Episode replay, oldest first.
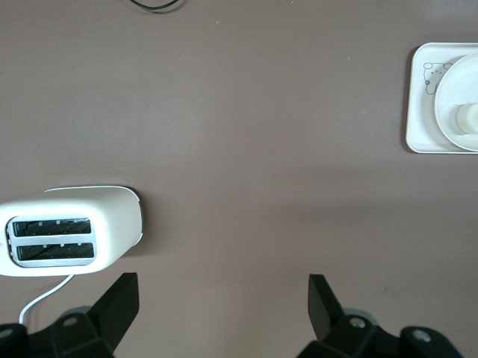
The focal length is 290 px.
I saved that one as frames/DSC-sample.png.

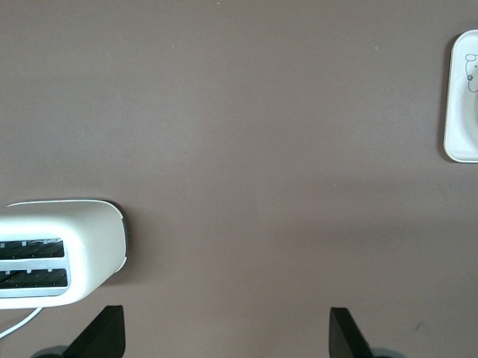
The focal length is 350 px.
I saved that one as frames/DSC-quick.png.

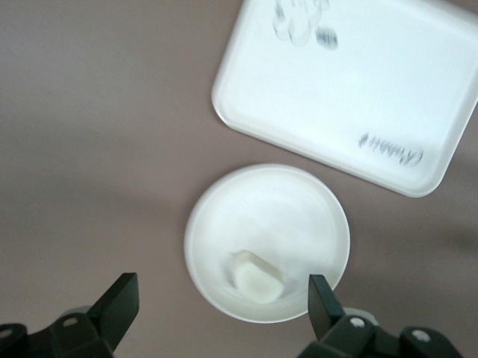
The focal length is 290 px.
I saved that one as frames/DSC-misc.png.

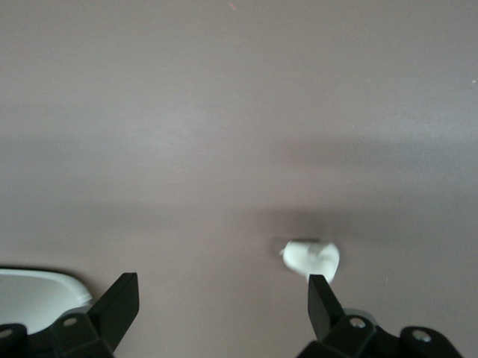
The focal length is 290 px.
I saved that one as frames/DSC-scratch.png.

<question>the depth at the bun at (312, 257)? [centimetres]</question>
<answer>It's roughly 33.1 centimetres from the lens.</answer>
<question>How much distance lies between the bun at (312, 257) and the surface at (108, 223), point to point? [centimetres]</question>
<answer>25.2 centimetres or so.</answer>
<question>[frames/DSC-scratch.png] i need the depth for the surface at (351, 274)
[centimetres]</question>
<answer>The camera is 34.7 centimetres from the surface at (351, 274).</answer>
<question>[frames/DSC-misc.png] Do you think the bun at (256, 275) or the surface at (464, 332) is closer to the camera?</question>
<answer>Should be the bun at (256, 275).</answer>
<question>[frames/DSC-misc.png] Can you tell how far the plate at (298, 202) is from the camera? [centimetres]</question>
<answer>Around 36.1 centimetres.</answer>
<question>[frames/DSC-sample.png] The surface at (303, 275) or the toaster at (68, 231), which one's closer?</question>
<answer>The toaster at (68, 231), it seems.</answer>
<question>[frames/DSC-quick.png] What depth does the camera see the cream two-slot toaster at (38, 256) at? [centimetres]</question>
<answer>Its depth is about 51.1 centimetres.</answer>
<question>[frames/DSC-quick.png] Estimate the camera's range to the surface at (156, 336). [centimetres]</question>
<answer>63.5 centimetres.</answer>
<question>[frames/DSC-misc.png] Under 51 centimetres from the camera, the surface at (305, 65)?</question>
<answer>yes</answer>
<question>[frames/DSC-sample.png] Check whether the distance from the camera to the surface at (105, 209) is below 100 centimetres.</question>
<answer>yes</answer>
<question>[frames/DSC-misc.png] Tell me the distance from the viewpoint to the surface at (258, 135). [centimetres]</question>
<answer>34.7 centimetres from the camera.</answer>
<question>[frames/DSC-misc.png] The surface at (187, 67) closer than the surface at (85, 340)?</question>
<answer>no</answer>
